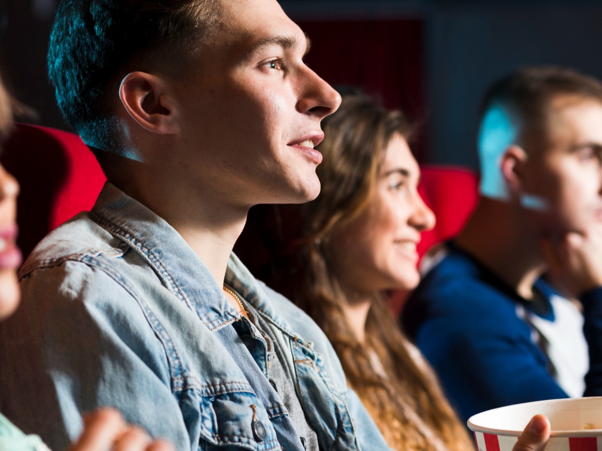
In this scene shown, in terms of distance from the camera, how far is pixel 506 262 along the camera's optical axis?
159 centimetres

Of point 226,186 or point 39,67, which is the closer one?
point 226,186

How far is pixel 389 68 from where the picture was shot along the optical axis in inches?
149

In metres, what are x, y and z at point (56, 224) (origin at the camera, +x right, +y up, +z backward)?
(-0.28, 0.00, -0.95)

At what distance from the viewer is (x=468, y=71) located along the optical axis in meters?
3.75

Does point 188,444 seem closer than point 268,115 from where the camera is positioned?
Yes

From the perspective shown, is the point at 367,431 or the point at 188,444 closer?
the point at 188,444

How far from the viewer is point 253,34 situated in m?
0.85

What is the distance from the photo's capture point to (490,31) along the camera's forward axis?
374 centimetres

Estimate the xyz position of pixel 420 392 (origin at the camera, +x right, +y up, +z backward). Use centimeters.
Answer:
(19, -26, -130)

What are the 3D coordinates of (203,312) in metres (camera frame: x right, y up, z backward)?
(-0.09, -0.08, -0.78)

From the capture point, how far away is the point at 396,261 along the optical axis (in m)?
1.25

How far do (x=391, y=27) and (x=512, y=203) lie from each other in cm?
231

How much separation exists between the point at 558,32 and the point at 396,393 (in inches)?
114

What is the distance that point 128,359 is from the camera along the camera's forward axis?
2.13 ft

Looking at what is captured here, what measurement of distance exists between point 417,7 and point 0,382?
3386 mm

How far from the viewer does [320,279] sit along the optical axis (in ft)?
4.03

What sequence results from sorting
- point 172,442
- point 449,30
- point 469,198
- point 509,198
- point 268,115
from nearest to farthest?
point 172,442 < point 268,115 < point 509,198 < point 469,198 < point 449,30

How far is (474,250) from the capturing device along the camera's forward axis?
159 cm

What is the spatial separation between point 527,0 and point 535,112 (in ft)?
7.62

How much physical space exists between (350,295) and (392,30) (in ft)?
8.86

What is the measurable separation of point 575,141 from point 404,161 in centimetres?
42

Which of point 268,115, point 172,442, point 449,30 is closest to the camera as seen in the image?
point 172,442
